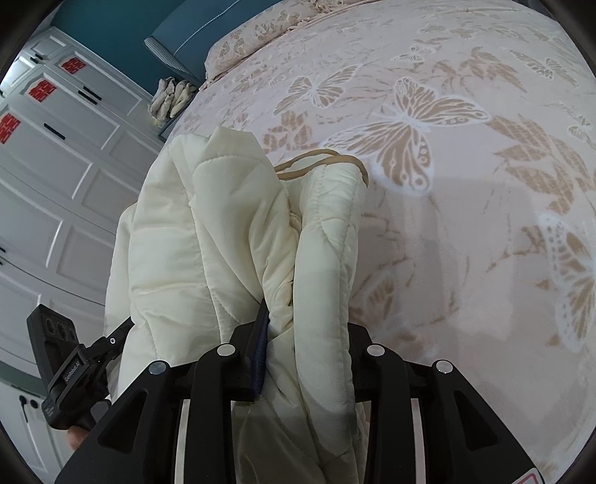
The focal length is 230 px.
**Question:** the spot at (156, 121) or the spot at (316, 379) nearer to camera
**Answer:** It looks like the spot at (316, 379) is nearer.

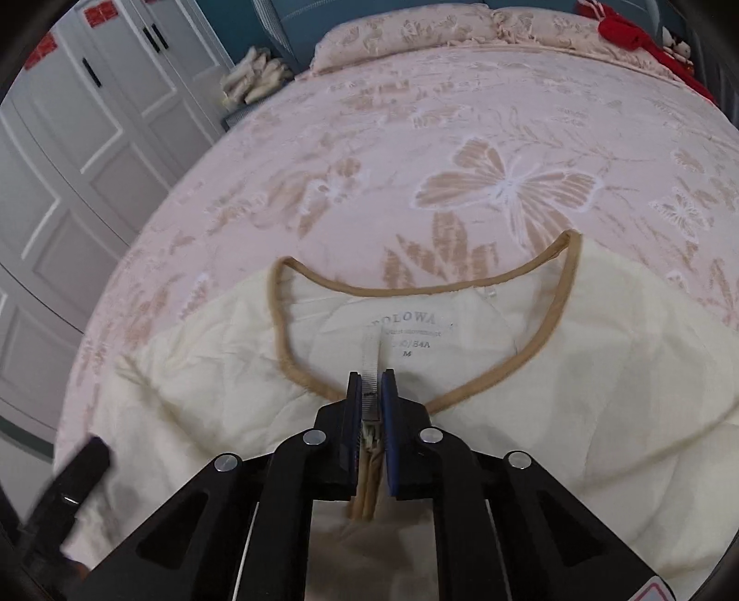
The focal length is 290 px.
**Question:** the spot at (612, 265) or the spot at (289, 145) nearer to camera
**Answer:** It looks like the spot at (612, 265) is nearer.

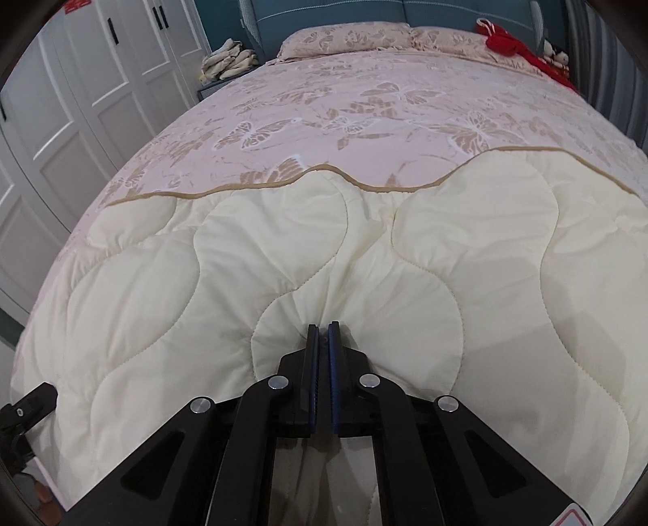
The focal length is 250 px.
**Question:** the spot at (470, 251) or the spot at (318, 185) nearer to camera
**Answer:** It looks like the spot at (470, 251) is nearer.

